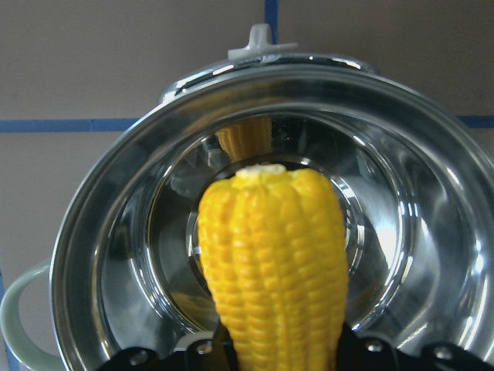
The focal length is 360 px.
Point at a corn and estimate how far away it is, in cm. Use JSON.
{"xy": [273, 258], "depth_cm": 11.4}
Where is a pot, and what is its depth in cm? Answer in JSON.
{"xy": [158, 290], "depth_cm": 26.0}
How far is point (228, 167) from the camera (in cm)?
25.0
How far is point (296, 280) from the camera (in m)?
0.116
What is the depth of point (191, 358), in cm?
10.8
